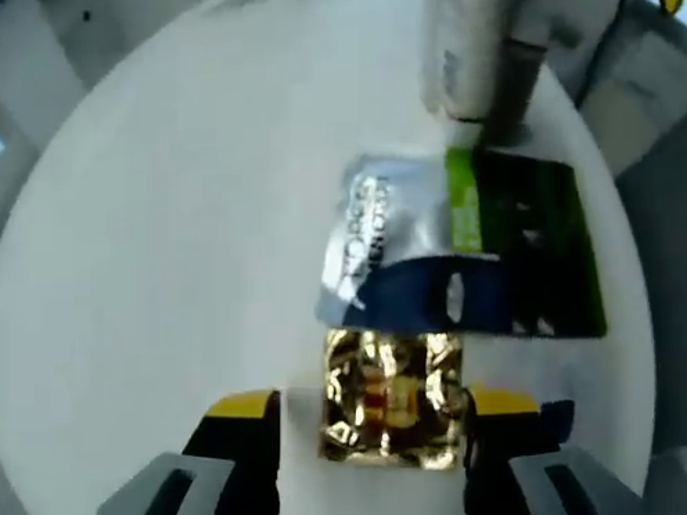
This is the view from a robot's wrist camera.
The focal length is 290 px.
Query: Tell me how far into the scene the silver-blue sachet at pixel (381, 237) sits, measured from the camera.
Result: 15.4 centimeters
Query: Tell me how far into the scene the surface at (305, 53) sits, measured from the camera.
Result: 27.7 centimeters
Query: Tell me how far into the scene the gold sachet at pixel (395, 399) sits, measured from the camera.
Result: 11.9 centimeters
